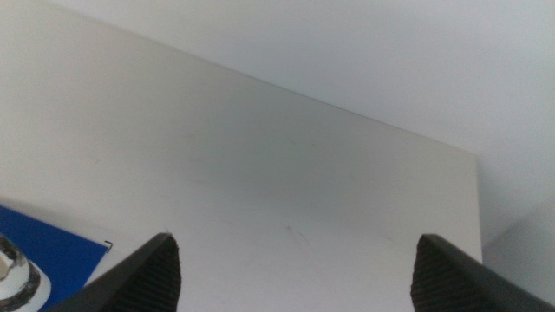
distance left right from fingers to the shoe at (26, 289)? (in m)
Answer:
0.207 m to the left
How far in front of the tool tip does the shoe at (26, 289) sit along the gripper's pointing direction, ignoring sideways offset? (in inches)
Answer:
About 6.1 in
